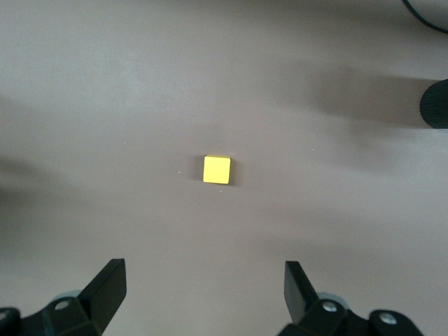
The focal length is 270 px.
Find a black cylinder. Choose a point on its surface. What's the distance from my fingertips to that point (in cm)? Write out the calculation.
Where the fingertips would meet: pixel (207, 267), depth ≈ 16.4 cm
Black cylinder: pixel (435, 98), depth ≈ 49.9 cm
Ahead = object depth − fingertip depth = 49.9 − 16.4 = 33.5 cm
Right of the fingertips ≈ 40.0 cm
Down from the fingertips ≈ -19.1 cm
Distance = √(ahead² + right² + down²) = √(33.5² + 40.0² + (-19.1)²) = 55.6 cm
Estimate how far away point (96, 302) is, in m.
0.117
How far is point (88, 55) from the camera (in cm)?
55.1
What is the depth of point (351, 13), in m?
0.524
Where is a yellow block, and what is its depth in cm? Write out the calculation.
Position in the image: (217, 166)
Opposite edges: (215, 183), (217, 156)
Size in pixels = √((217 − 215)² + (183 − 156)²) = 27 px
Actual size ≈ 5.2 cm
Distance from the camera = focal length × actual size / size in pixels = 270 × 5.2 / 27 = 52.0 cm
